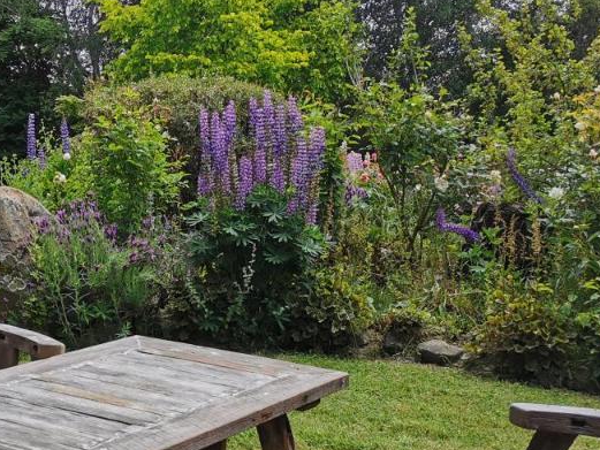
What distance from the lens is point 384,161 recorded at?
6.80m

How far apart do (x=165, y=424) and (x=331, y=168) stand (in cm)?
470

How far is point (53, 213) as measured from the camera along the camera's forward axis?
6.23 m

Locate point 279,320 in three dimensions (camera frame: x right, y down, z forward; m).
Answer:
(-0.13, 0.61, 5.69)

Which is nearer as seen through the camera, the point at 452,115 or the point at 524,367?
the point at 524,367

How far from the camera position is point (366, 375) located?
5260 millimetres

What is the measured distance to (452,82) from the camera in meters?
23.9

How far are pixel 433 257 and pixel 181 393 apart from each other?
463 cm

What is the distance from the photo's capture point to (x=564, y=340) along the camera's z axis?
524 centimetres

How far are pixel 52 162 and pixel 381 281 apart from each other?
269 centimetres

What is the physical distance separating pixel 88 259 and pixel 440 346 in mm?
2280

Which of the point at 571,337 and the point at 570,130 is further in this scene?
the point at 570,130

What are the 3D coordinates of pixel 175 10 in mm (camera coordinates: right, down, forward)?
(-1785, -3007, 12972)

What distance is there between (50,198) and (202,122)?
1.33m

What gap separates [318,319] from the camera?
5.74 metres

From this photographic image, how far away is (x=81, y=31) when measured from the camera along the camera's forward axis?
24.5 meters

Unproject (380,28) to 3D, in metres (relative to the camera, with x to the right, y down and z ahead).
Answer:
(1.97, -4.99, 24.39)

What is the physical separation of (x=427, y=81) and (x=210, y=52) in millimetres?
11696

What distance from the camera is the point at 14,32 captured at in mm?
23040

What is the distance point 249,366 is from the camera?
2.56m

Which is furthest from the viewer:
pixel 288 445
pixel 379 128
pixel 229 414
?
pixel 379 128

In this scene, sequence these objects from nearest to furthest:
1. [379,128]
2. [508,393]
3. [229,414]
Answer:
[229,414]
[508,393]
[379,128]

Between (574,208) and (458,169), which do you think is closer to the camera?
(574,208)
